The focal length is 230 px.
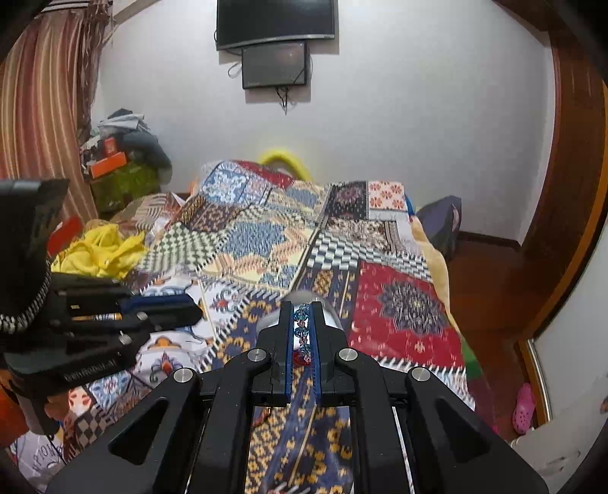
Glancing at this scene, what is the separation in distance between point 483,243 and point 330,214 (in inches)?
64.22

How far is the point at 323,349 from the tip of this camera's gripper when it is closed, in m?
0.048

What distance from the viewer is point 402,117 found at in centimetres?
113.9

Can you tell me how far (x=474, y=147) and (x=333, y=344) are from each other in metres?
1.699

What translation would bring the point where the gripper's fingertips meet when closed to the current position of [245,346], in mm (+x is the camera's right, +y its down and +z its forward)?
(-63, 80, 138)

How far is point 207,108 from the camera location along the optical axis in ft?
4.251

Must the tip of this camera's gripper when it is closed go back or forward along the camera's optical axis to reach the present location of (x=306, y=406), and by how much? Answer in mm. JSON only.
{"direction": "forward", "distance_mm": 65}

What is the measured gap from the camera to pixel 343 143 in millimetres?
1315

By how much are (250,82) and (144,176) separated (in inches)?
41.00

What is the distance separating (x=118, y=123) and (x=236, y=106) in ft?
2.975

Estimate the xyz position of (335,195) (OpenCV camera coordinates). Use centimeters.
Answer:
(13.7, -19.8, 80.4)

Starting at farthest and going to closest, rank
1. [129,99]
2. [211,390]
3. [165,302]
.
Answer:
[129,99] → [165,302] → [211,390]

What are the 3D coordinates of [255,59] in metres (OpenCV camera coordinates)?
(-0.241, -1.120, 1.020)

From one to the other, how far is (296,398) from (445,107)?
1.597 metres

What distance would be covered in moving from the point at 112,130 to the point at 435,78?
84.60 inches

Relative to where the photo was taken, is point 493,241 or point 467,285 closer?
point 467,285

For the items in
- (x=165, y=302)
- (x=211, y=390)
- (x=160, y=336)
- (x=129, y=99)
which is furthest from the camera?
(x=129, y=99)

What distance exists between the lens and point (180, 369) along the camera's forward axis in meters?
0.066

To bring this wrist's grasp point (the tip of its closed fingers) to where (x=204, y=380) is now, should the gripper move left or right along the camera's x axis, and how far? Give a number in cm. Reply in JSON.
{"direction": "left", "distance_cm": 3.3}

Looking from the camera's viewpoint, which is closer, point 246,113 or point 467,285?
point 467,285

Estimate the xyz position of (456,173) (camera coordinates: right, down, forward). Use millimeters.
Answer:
(1069, -523, 1243)

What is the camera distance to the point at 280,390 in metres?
0.066

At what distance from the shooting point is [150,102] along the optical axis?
127.5 centimetres

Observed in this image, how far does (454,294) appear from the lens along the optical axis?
111.2 centimetres

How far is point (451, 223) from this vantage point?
3.866ft

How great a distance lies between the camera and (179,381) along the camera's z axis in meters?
0.061

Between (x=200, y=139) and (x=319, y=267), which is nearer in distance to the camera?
(x=319, y=267)
